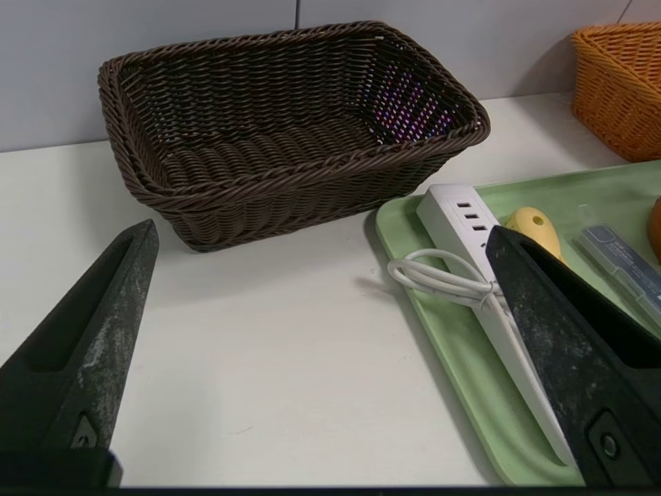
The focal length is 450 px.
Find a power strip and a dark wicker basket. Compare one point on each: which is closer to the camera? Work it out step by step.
Power strip: pixel (456, 218), depth: about 37.4 cm
Dark wicker basket: pixel (282, 128), depth: about 48.5 cm
Compare the depths: 37.4 < 48.5
Closer: power strip
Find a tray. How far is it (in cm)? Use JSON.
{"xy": [622, 188], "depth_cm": 46.0}
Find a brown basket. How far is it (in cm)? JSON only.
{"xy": [637, 105], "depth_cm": 44.9}
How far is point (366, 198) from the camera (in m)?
0.395
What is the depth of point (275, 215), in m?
0.364
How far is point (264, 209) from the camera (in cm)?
34.7
